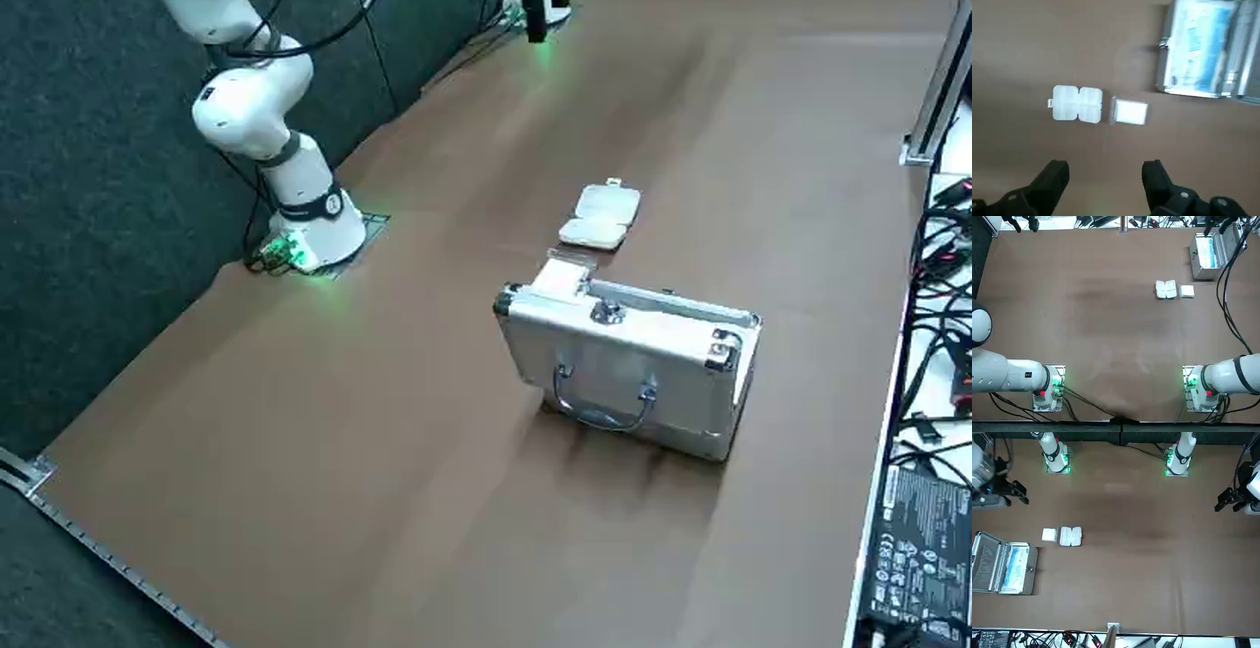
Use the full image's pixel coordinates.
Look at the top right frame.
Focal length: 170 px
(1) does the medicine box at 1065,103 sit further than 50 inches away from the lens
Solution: nope
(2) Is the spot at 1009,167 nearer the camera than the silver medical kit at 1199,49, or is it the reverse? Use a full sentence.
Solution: Comparing how far the spot at 1009,167 and the silver medical kit at 1199,49 are from the camera, the nearer is the silver medical kit at 1199,49.
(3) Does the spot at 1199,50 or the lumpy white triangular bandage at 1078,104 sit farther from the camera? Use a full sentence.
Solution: Comparing the lumpy white triangular bandage at 1078,104 and the spot at 1199,50, the more distant object is the lumpy white triangular bandage at 1078,104.
